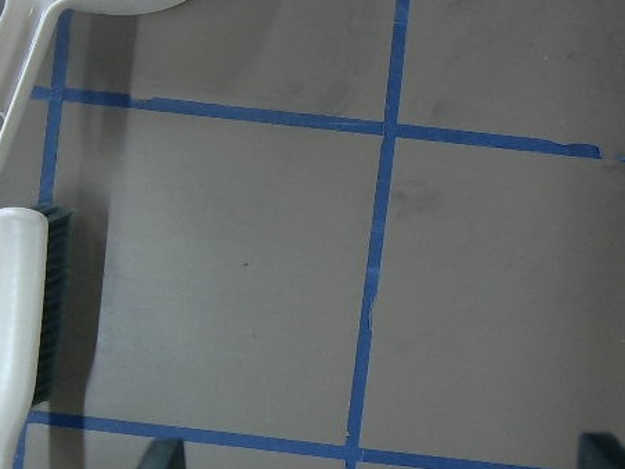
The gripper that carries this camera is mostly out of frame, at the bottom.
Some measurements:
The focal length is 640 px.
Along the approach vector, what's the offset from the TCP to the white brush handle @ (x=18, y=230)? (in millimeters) 266 millimeters
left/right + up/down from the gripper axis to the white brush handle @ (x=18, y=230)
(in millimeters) left: 219 millimeters, up: 25 millimeters
